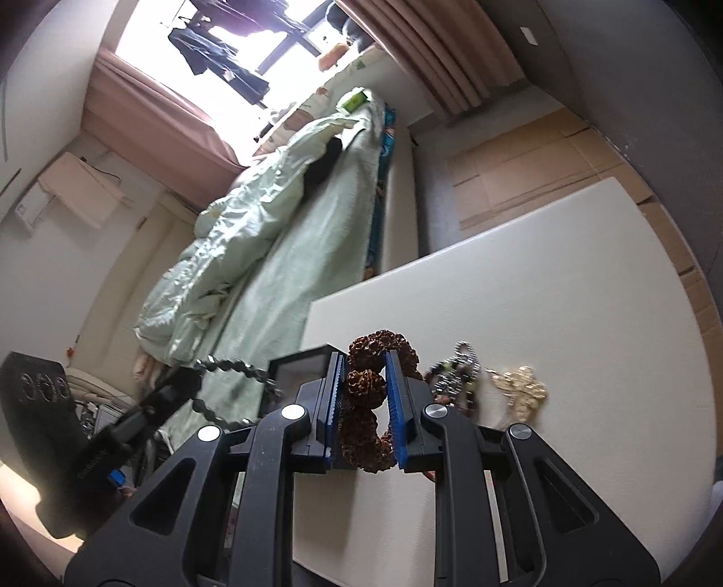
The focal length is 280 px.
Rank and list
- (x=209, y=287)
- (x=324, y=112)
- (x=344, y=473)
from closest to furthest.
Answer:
(x=344, y=473) < (x=209, y=287) < (x=324, y=112)

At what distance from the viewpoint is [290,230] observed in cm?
71.2

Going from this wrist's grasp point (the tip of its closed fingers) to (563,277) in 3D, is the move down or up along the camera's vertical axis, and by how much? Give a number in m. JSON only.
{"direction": "up", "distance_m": 0.047}

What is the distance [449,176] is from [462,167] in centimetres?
7.4

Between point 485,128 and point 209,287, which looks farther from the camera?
point 485,128

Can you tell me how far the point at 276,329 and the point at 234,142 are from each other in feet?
6.128

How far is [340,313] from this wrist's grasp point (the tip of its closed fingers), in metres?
0.244

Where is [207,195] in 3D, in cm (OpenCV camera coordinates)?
(-131.4, -80.1, 200.6)

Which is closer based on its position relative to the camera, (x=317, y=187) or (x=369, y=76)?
(x=317, y=187)

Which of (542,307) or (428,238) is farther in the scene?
(428,238)

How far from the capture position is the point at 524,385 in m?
0.169

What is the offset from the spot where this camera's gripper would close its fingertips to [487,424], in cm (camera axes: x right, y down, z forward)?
(9.3, 6.4, 4.6)

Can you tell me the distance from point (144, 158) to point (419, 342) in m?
2.646

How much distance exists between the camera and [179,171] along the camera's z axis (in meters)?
1.781

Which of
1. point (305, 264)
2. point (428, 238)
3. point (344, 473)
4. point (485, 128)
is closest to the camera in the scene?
point (344, 473)

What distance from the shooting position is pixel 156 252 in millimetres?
1912

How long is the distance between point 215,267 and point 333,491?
2.642ft

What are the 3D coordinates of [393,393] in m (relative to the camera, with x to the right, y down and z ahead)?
(0.011, 0.036, 0.092)

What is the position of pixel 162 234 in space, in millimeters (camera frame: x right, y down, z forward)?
(-1789, -496, 1987)

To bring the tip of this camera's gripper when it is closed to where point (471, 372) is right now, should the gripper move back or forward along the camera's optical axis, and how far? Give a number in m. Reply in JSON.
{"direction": "forward", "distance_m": 0.078}

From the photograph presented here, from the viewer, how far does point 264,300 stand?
23.01 inches

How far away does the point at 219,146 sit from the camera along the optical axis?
156.8 centimetres

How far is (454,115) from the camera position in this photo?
1.298m

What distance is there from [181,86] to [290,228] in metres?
1.937

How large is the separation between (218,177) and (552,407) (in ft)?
7.586

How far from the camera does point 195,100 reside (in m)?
1.441

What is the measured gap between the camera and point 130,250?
1741 mm
